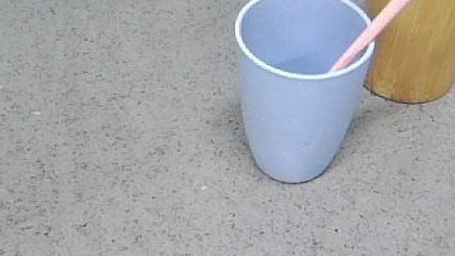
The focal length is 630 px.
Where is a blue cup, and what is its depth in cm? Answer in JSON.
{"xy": [293, 32], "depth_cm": 39.2}
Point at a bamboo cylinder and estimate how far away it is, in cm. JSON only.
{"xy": [421, 49], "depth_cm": 43.4}
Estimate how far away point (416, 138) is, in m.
0.453
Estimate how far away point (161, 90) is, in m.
0.469
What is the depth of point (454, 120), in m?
0.465
